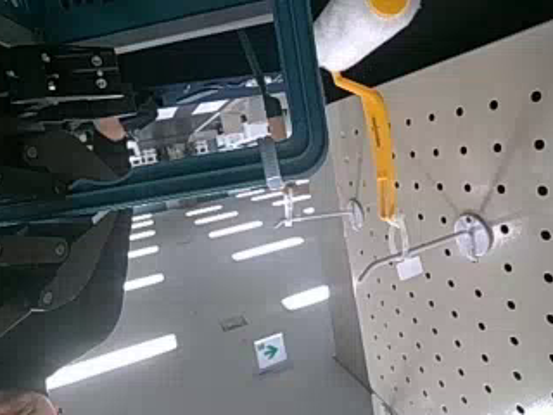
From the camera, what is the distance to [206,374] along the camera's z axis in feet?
8.34

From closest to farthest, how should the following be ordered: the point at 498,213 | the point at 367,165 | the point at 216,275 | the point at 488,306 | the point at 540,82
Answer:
the point at 540,82 < the point at 498,213 < the point at 488,306 < the point at 367,165 < the point at 216,275

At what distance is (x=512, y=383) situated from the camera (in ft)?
0.94

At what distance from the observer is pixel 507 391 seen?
0.962 ft

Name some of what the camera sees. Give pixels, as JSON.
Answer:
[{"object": "teal handle bar", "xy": [166, 187]}]

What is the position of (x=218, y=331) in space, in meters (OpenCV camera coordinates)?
(-0.436, 0.929, 2.794)

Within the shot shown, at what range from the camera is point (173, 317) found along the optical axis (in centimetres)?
288.0

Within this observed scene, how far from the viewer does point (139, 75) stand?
140.0 centimetres

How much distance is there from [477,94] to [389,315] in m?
0.27

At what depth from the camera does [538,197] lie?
0.24 m

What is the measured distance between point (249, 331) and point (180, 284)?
75.2 cm

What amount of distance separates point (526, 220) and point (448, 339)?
15.2cm

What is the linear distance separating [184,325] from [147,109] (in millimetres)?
1907

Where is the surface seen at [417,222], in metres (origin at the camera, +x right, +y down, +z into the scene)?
(0.131, 0.014, 0.351)

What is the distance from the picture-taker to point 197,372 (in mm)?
2546

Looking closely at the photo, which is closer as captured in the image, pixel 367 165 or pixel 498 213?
pixel 498 213

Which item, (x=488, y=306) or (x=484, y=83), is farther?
(x=488, y=306)

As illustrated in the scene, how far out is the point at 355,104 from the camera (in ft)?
1.32
